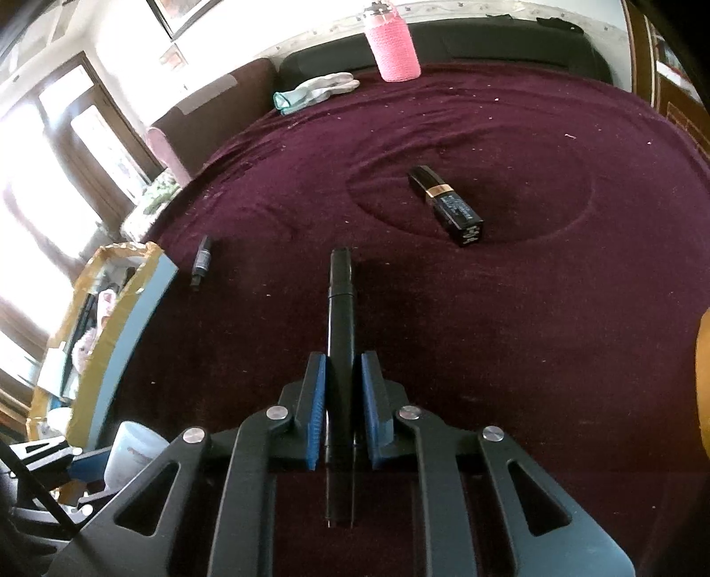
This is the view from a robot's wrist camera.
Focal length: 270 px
* **small black marker pixel:** (201, 262)
* **black lipstick in frame:** Yes.
* **long black pen position in the image:** (340, 311)
* **glove position in the image:** (315, 91)
* **farther one between the spot at pixel (479, 319) and the spot at pixel (336, 128):** The spot at pixel (336, 128).
* **the spot at pixel (210, 450) distance from lens:** 6.3 centimeters.
